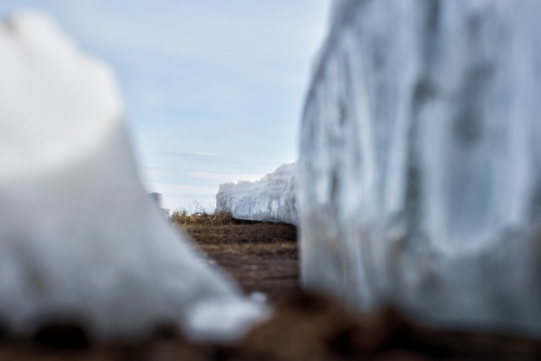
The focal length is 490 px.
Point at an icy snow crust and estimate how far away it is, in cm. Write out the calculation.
Location: (262, 196)
Opposite edges: (216, 203), (295, 192)
Span in pixels = √((295 - 216)² + (203 - 192)²) = 80 px
Physical span ≈ 60.0 cm
Distance from the camera = focal length × physical span / span in pixels = 490 × 60.0 / 80 = 367.5 cm
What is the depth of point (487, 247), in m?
1.242
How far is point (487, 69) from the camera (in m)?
1.249
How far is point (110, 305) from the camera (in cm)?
121.6
